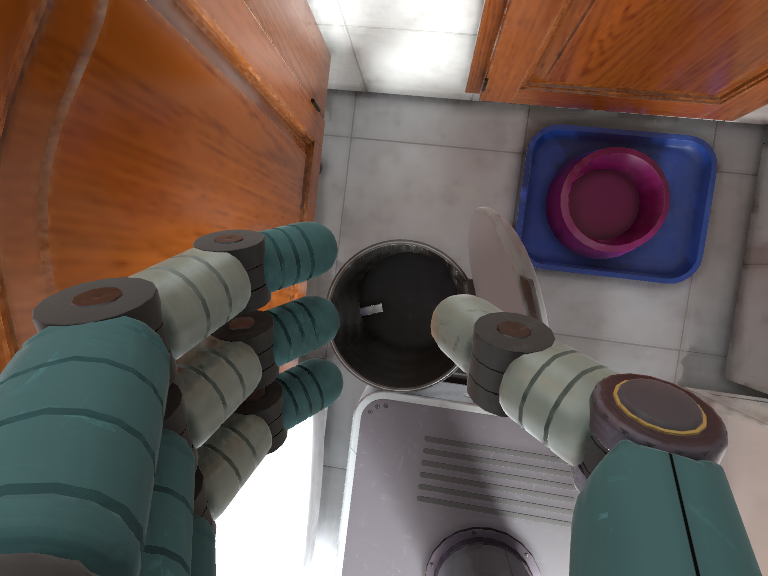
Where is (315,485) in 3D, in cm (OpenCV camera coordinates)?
(-14.3, 41.2, 86.3)

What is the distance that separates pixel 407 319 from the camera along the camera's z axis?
98.4 cm

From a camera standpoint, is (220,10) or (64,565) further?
(220,10)

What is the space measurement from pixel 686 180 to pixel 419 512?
912mm

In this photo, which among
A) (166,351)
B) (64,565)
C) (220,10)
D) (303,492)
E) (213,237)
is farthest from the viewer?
(303,492)

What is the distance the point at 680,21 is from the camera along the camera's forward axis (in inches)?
21.76

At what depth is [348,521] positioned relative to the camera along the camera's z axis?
2.488 feet

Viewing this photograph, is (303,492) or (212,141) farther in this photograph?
(303,492)

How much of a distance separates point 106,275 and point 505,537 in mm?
739

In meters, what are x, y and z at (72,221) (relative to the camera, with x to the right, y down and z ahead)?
(-0.211, -0.045, 0.280)

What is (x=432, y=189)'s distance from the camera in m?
0.991

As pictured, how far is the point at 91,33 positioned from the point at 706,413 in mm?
392

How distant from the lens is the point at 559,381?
0.452 feet

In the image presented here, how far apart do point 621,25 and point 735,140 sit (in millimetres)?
569

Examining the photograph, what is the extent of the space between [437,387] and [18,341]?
2.155ft

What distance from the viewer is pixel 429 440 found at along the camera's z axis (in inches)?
28.98

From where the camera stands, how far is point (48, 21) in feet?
0.837

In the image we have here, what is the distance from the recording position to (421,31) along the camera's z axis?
0.716m

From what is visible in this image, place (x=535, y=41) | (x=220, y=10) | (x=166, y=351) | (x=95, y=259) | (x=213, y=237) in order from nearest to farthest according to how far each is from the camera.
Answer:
(x=166, y=351) → (x=213, y=237) → (x=95, y=259) → (x=220, y=10) → (x=535, y=41)

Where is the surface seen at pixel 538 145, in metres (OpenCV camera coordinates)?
(0.357, -0.329, 0.955)

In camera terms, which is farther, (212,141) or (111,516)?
(212,141)

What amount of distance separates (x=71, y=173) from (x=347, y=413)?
0.863 m

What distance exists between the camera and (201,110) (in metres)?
0.411
